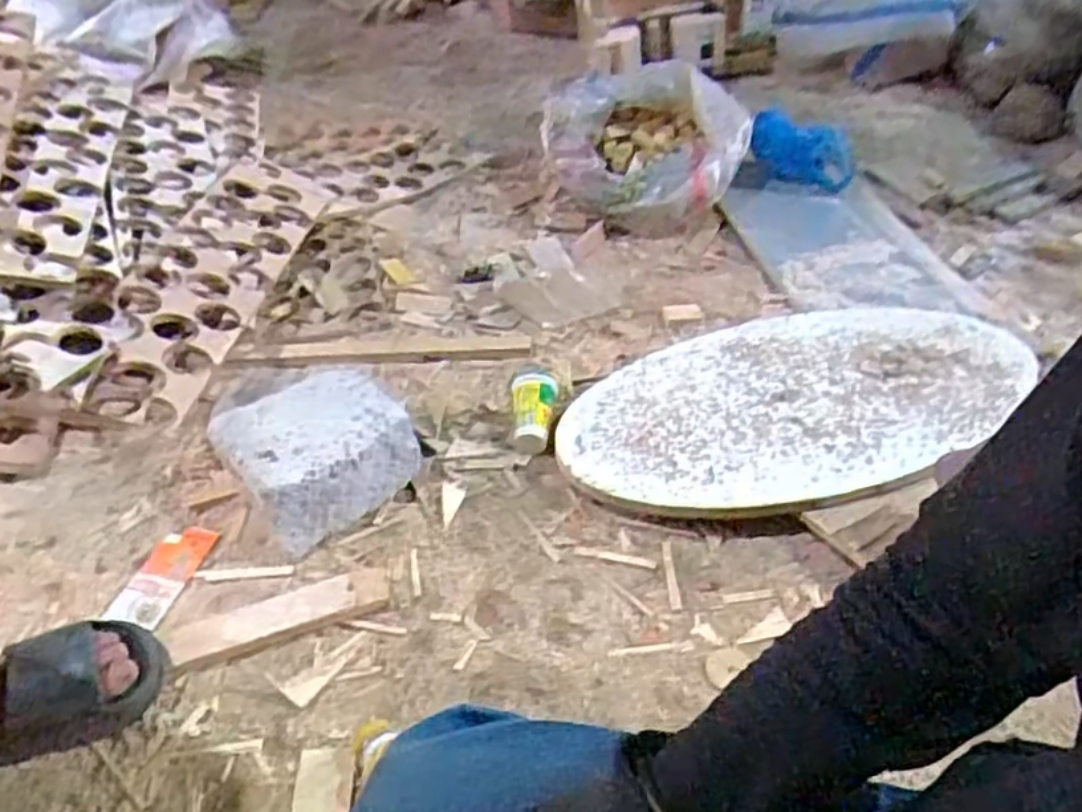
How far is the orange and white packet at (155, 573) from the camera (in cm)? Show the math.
Endpoints: (201, 528), (126, 622)
True span ≈ 12.7 cm
Span in the image = √((201 - 126)² + (622 - 528)²) = 120 px
Focal length ≈ 840 px
Distance from the camera = focal length · true span / span in the image = 840 · 12.7 / 120 = 88.9 cm
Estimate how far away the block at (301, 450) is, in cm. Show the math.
Endpoints: (247, 492), (402, 400)
True span ≈ 20.9 cm
Span in the image = √((402 - 247)² + (492 - 400)²) = 180 px
Distance from the camera = focal length · true span / span in the image = 840 · 20.9 / 180 = 97.5 cm
